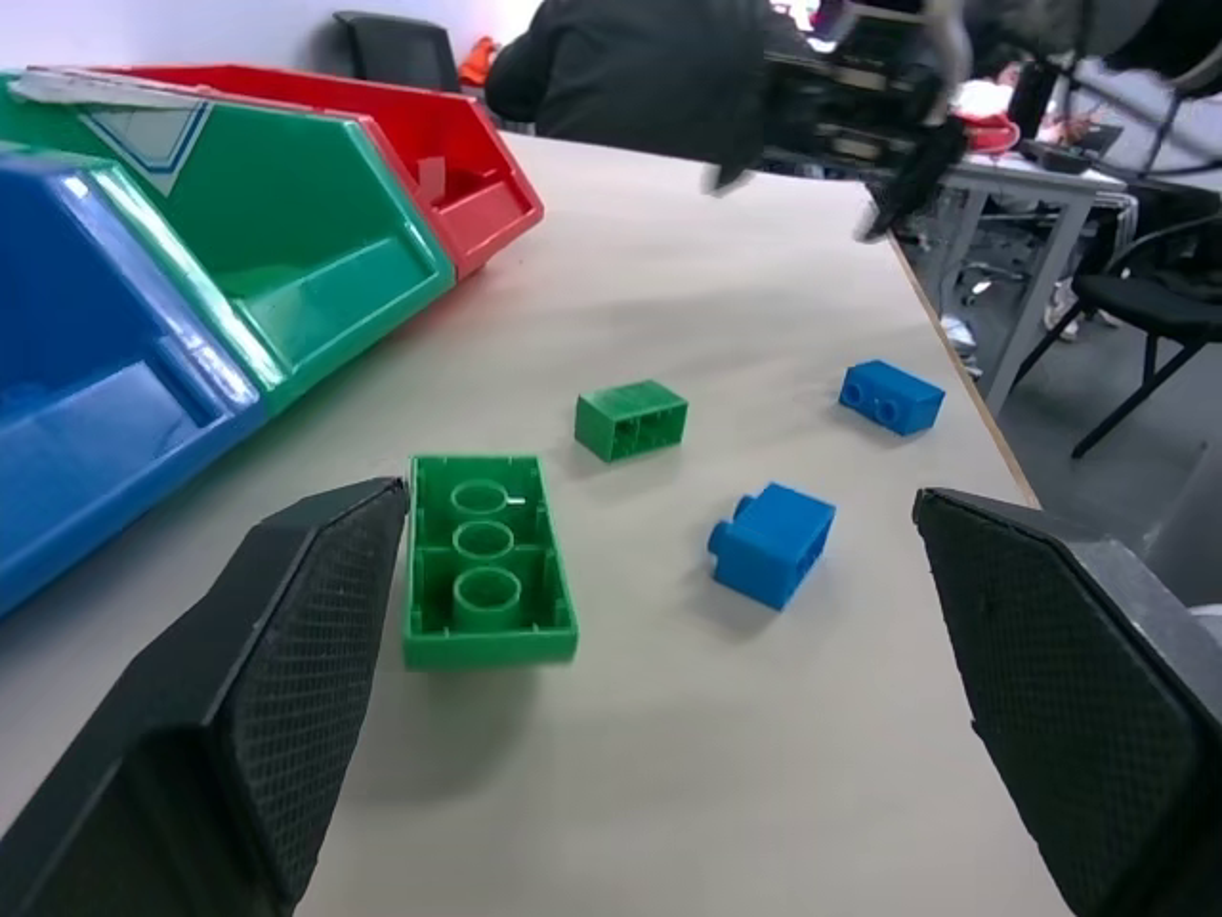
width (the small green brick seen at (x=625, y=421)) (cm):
2.4
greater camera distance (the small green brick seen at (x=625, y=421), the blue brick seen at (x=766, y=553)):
small green brick
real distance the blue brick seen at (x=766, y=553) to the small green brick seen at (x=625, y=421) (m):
0.076
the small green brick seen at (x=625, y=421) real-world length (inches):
1.5
